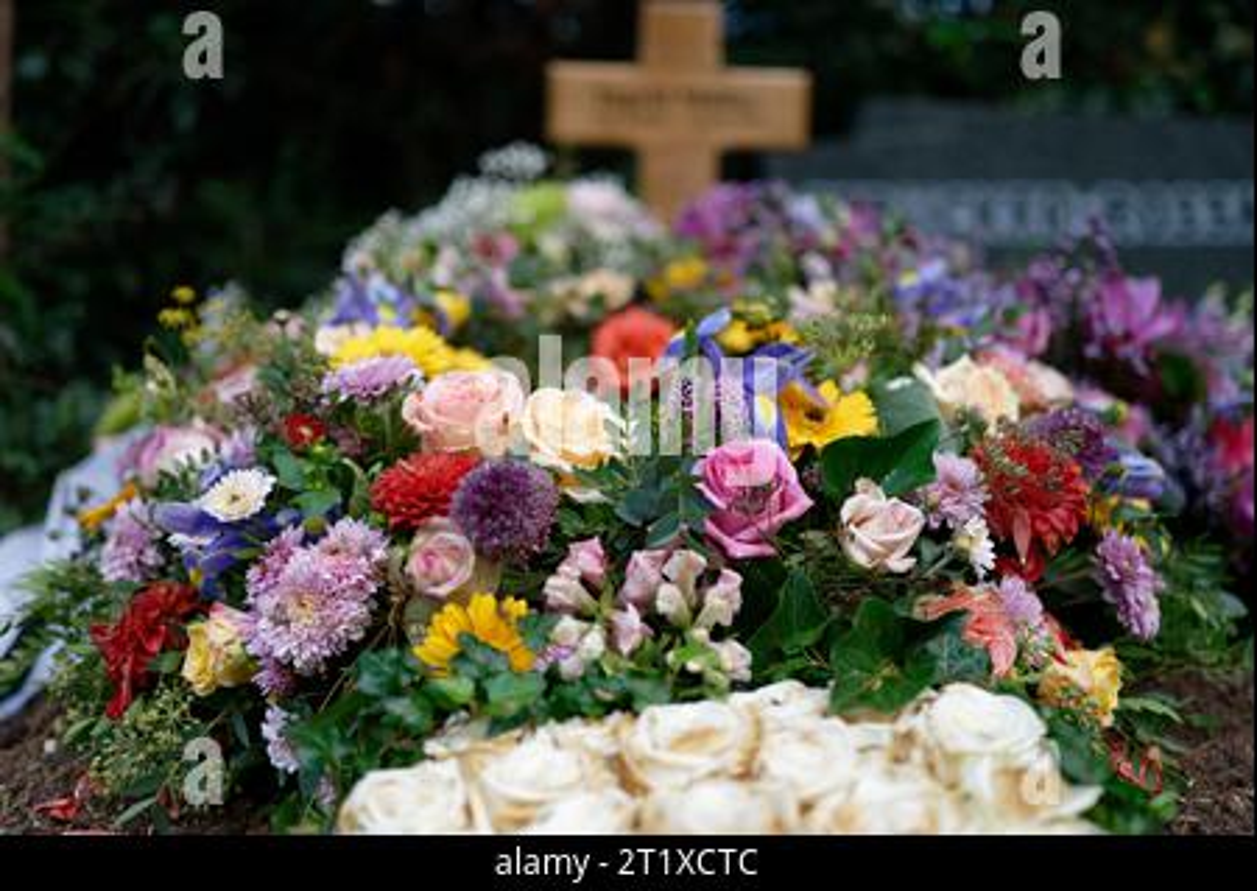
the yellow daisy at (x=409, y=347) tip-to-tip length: 0.09 meters
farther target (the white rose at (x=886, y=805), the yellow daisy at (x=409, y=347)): the yellow daisy
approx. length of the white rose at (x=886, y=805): 0.07 meters
